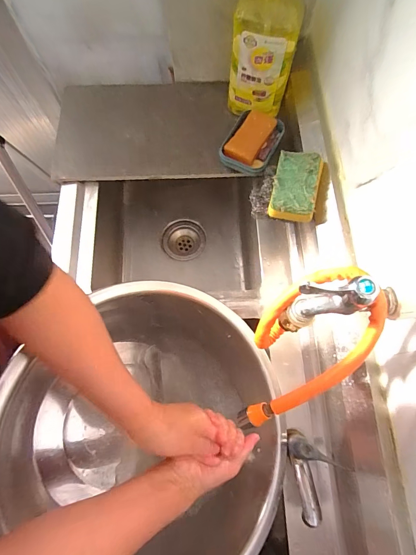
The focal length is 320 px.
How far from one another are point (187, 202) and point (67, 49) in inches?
20.26

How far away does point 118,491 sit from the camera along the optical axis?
0.35 meters

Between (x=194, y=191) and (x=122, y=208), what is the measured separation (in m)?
0.20

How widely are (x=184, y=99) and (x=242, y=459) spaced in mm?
701

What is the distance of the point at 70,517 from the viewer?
0.30 meters

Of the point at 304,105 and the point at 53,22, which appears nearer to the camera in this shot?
the point at 304,105

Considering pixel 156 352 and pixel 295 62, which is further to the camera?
pixel 295 62

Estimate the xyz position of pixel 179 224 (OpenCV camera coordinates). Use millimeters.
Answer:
(-75, -141, 861)

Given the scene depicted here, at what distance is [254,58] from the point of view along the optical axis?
56.9 centimetres

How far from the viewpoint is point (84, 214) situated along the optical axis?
2.138 ft

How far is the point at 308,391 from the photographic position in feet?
1.09

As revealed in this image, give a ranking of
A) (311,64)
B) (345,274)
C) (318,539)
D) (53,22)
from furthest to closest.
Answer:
(53,22) > (311,64) > (318,539) > (345,274)

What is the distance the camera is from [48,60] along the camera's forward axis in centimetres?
87.3

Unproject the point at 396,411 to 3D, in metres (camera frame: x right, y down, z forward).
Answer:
(0.230, 0.164, 0.396)

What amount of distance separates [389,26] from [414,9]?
1.34 inches

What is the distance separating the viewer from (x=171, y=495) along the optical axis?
14.62 inches

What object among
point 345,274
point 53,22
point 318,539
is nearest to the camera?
point 345,274

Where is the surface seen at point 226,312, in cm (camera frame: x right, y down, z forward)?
(2.8, 5.3, 49.6)

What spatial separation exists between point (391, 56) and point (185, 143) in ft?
1.29

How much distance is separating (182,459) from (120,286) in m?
0.24

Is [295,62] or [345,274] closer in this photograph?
[345,274]

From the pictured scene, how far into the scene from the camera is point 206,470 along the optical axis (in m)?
0.41

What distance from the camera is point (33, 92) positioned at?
987 millimetres
